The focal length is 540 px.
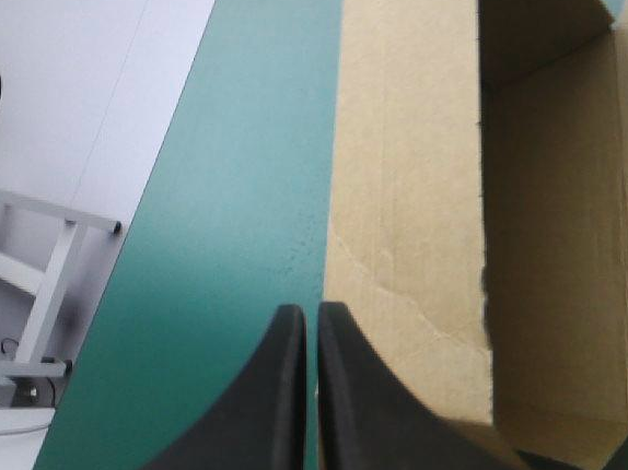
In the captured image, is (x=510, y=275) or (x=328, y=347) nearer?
(x=328, y=347)

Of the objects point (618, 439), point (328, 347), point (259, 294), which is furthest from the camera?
point (259, 294)

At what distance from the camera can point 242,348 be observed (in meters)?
0.551

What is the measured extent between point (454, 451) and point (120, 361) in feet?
2.112

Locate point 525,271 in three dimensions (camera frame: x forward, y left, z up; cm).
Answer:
(40.3, -15.4, -2.6)

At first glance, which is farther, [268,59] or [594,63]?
[268,59]

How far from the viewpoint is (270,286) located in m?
0.549

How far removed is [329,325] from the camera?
104 mm

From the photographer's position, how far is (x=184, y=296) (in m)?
0.615

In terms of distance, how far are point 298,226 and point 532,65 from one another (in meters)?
0.257

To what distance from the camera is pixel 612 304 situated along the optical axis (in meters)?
0.367

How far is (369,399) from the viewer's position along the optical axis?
0.263 ft

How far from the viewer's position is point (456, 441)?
2.74 inches

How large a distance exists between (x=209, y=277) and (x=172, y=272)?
0.062m

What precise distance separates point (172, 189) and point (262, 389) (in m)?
0.619

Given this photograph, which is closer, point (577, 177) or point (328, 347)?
point (328, 347)

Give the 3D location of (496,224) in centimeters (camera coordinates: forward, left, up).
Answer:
(42.2, -14.0, 0.8)

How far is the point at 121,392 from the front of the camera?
0.635 metres

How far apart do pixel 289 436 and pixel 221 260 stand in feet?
1.750

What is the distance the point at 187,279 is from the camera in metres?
0.619

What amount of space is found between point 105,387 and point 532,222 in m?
0.514

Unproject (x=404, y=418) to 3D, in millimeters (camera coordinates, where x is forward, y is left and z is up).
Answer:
(75, -12, -25)

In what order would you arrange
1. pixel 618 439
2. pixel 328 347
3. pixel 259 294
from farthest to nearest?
pixel 259 294
pixel 618 439
pixel 328 347
